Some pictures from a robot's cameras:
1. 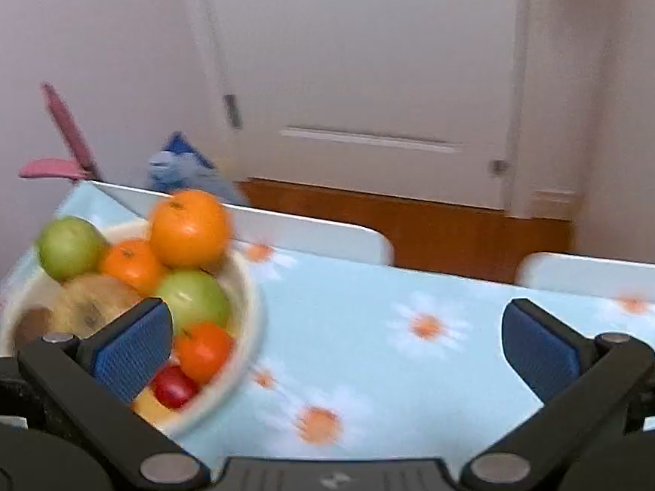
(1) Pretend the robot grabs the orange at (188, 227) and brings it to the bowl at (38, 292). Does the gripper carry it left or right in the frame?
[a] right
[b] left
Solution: b
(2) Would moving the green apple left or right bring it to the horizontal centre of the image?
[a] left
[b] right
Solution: b
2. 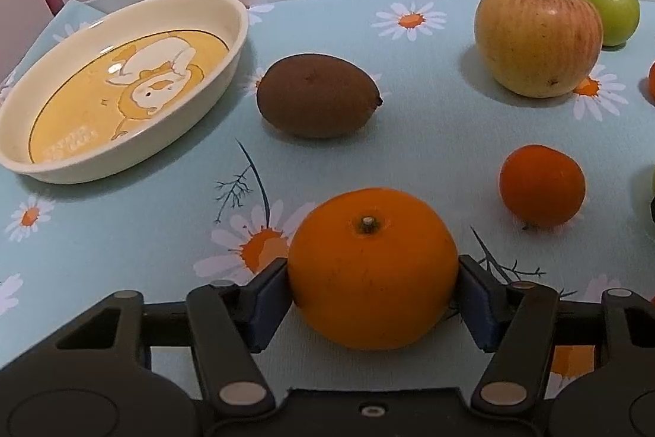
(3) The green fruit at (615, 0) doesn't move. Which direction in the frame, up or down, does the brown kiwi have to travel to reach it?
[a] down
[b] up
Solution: b
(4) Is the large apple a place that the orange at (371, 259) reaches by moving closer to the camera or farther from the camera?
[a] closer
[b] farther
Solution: b
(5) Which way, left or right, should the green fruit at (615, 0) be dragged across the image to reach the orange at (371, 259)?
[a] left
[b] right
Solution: a
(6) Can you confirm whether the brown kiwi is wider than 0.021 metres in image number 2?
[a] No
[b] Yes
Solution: b
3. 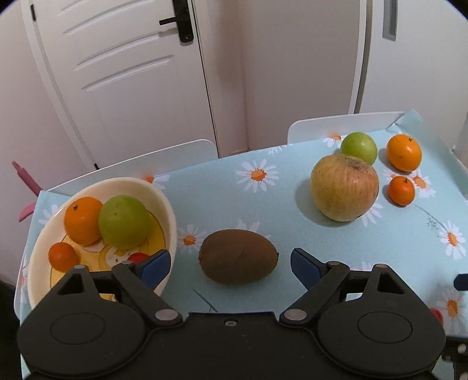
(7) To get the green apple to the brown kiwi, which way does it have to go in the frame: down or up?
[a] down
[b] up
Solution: a
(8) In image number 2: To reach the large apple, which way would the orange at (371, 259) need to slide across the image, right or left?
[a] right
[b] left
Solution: a
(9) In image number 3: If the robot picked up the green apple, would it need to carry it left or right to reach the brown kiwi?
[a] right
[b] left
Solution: b
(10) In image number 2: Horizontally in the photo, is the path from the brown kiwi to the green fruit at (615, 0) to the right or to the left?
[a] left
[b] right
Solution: b
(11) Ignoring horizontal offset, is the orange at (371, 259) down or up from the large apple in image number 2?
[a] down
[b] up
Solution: a
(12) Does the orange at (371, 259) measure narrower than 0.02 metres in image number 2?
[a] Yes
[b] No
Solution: b
